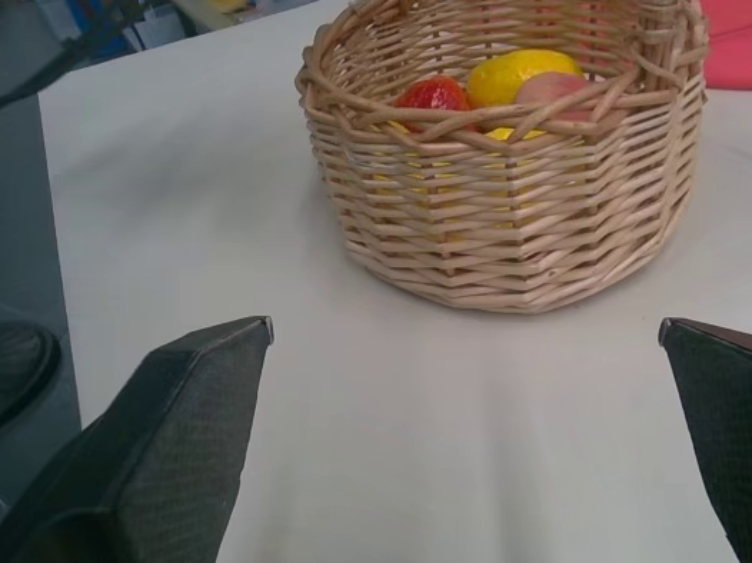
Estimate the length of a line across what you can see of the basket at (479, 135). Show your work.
True span ≈ 16.5 cm
Endpoints: (311, 138), (699, 133)
Span in pixels = √((699 − 311)² + (138 − 133)²) = 388 px
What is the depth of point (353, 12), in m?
0.321
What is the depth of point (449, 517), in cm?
20.0
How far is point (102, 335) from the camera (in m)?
0.311
